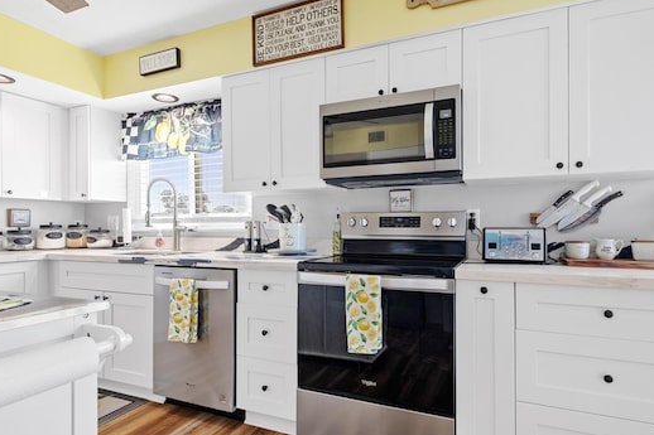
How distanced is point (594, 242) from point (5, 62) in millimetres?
3766

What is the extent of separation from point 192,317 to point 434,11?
2149 millimetres

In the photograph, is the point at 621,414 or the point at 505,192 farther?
the point at 505,192

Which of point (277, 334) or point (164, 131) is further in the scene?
point (164, 131)

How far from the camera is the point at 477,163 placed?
1.94 metres

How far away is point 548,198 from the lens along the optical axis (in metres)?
2.06

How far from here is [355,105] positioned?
2161 millimetres

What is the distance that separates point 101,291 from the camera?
8.81 feet

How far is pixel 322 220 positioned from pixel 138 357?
4.87ft

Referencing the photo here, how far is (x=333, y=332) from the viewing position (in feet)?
6.18

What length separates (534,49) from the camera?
183 cm

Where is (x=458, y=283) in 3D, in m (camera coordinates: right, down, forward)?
(0.59, 0.29, 1.67)

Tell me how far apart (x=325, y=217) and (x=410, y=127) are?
0.92 metres

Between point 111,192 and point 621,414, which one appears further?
point 111,192

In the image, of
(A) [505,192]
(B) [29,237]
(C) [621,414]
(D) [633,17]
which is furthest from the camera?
(B) [29,237]

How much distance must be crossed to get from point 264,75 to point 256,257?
1.20m

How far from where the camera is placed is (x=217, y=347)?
7.33 ft

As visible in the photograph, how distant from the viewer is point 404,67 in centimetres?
213

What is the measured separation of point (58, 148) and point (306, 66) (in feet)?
8.16

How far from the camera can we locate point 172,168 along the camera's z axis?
3561 mm

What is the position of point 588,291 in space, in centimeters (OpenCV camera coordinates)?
(103, 29, 145)

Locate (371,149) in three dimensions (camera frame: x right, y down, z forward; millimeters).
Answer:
(250, -373, 2120)

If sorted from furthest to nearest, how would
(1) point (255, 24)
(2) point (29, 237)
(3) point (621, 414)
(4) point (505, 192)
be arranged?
(2) point (29, 237)
(1) point (255, 24)
(4) point (505, 192)
(3) point (621, 414)
